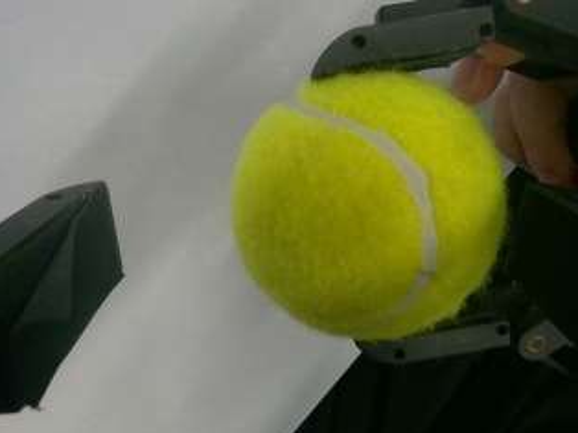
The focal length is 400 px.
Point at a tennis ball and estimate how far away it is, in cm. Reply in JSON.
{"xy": [369, 188], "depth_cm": 7.3}
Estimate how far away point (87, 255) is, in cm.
7.5
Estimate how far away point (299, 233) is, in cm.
7.9
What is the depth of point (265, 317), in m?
0.214
